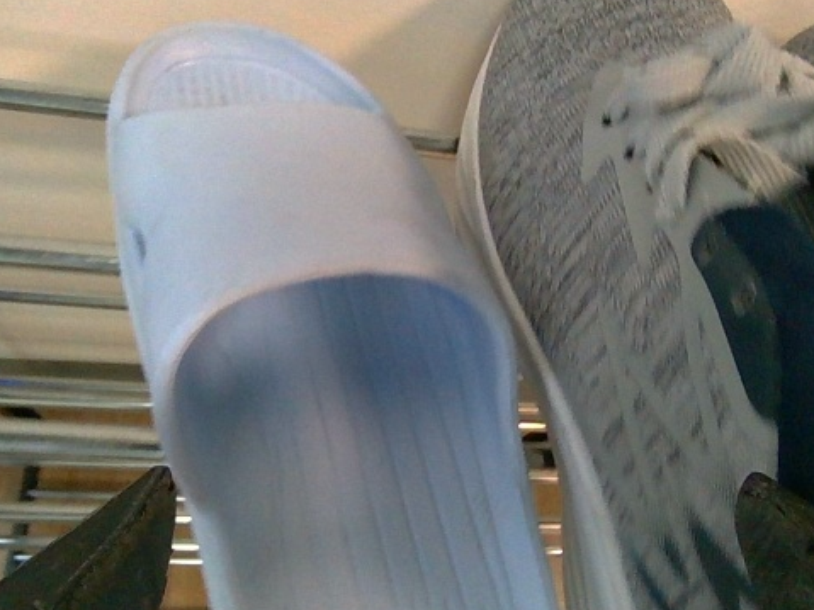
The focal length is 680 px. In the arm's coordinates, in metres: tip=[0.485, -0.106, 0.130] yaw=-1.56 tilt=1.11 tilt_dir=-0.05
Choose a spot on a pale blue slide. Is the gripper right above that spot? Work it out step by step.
Pale blue slide: at (315, 383)
Where the gripper would land: (391, 592)
Error right in the image ≈ -0.022 m
Error up in the image ≈ 0.050 m
Image right, in the arm's axes = (cos(yaw), sin(yaw)) = (cos(-1.56), sin(-1.56)) = (0.011, -1.000)
Image up, in the arm's axes = (-sin(yaw), cos(yaw)) = (1.000, 0.011)
Move = error right × image right + error up × image up = -0.022 × (0.011, -1.000) + 0.050 × (1.000, 0.011) = (0.050, 0.023) m
New position = tip + move = (0.485, -0.106) + (0.050, 0.023) = (0.535, -0.083) m
Length of the move = √(0.050² + 0.023²) = 0.055 m
Lined up (within 0.02 m)? 0.055 ≥ 0.02, so no
